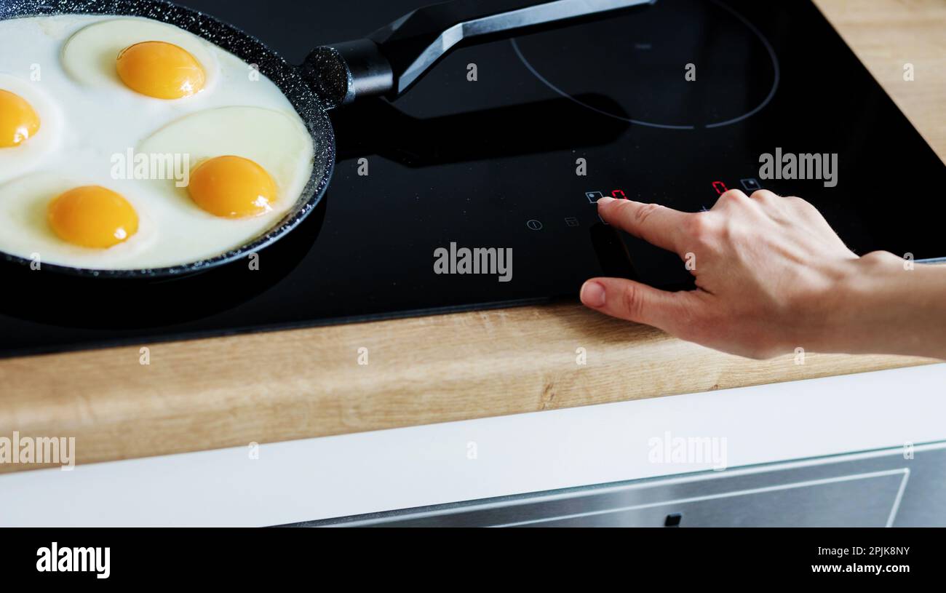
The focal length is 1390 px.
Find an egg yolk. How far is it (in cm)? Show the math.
Position in the image: (93, 217)
Edge pixels: (47, 212), (137, 223)
Size in pixels = √((137 - 47)² + (223 - 212)²) = 91 px
Actual size ≈ 4.2 cm
Distance = focal length · actual size / size in pixels = 1390 · 4.2 / 91 = 64.2 cm
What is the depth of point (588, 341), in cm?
67.1
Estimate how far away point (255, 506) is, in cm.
69.6
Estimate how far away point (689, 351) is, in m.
0.684
